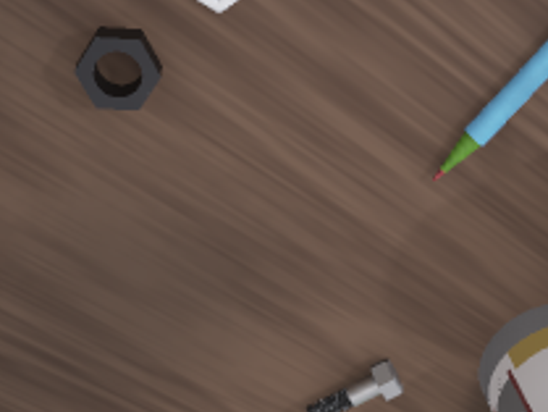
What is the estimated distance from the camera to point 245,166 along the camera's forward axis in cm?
33.9

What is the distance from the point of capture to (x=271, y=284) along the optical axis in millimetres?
364

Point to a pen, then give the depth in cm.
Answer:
(541, 66), 32.1 cm

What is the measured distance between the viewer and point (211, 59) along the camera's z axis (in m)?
0.318

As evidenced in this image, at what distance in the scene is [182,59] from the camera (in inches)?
12.49

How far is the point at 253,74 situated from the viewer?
12.69 inches

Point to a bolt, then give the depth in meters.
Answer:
[357, 392], 0.380 meters

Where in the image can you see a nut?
(108, 90)

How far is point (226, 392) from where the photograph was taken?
1.273ft
